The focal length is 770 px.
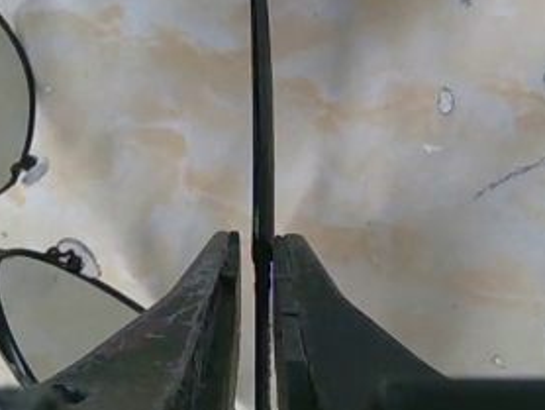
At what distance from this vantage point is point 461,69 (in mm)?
168

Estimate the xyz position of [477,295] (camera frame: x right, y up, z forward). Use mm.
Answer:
(45, -19, 169)

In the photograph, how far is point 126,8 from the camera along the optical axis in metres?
0.192

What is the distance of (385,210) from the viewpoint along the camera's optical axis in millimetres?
174

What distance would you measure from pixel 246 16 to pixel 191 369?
11.7 cm

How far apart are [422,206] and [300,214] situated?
0.092ft

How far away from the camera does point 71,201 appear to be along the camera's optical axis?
0.198 metres

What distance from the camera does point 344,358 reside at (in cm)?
8.8

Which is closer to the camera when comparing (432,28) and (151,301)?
(432,28)

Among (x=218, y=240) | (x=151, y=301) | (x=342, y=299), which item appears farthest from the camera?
(x=151, y=301)

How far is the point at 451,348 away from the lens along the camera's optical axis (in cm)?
17.1

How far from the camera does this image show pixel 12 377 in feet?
0.674

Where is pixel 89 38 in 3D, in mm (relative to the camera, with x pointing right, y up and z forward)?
(-47, 43, 195)

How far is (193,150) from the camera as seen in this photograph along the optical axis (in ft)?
0.616

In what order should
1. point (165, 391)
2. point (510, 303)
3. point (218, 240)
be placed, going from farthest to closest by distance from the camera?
point (510, 303), point (218, 240), point (165, 391)

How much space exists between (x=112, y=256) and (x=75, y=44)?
55mm

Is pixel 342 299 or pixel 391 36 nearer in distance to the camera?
pixel 342 299

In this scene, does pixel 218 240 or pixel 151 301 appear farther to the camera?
pixel 151 301

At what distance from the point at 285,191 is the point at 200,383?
0.101 meters

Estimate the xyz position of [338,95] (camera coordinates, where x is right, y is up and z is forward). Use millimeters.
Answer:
(15, 25, 176)

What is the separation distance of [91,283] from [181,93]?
0.176 feet

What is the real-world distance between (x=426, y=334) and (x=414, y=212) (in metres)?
0.027

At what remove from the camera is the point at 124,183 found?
0.194m
